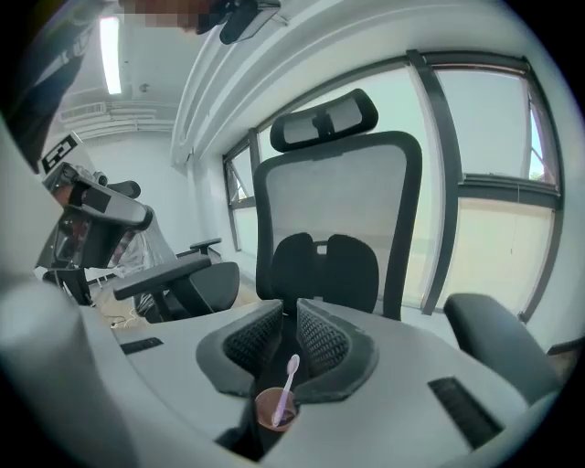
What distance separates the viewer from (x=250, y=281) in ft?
5.13

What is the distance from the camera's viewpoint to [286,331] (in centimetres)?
40.9

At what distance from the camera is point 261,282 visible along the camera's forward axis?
47.6 cm

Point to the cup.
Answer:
(273,409)

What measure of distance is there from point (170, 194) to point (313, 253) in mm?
3146

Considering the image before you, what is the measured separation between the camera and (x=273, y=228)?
18.54 inches

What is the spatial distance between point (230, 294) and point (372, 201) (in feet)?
2.44

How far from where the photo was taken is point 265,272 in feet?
1.53

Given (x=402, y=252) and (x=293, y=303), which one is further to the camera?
(x=293, y=303)

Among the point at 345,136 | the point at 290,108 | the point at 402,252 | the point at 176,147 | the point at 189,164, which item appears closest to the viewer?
the point at 402,252

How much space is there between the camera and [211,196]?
6.707ft

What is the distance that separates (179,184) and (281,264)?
310.6 centimetres

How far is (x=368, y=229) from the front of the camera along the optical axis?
314mm

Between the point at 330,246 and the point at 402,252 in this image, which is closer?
the point at 402,252

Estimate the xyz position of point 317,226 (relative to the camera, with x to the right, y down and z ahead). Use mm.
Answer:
(77, -19, 386)

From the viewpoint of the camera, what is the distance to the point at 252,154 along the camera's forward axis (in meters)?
1.50

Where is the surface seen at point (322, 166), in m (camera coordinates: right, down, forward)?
(0.099, -0.206, 0.401)

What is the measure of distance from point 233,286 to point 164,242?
60.5 centimetres
